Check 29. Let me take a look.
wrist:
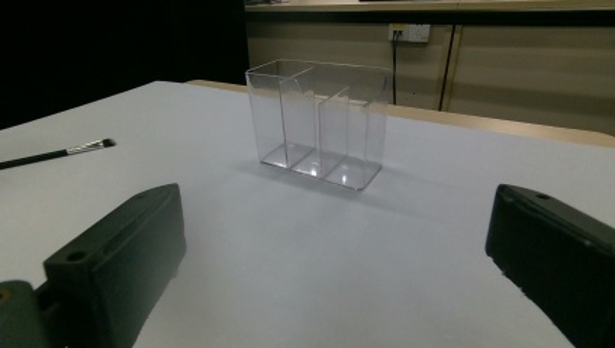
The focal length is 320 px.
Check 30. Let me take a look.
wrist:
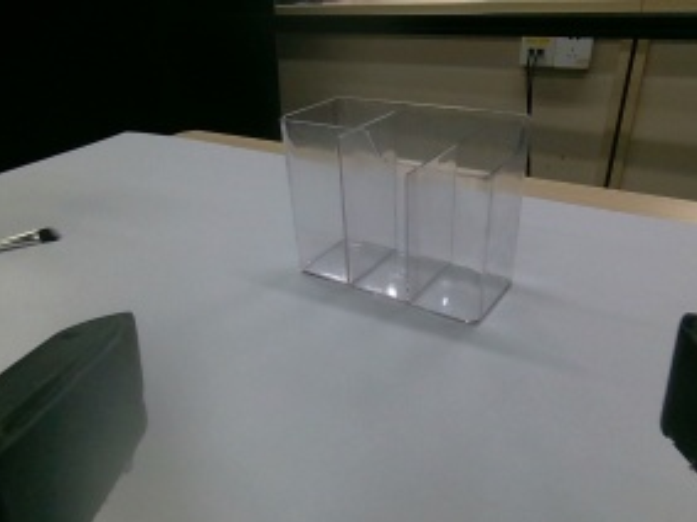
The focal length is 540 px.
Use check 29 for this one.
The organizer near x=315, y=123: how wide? 13.2 centimeters
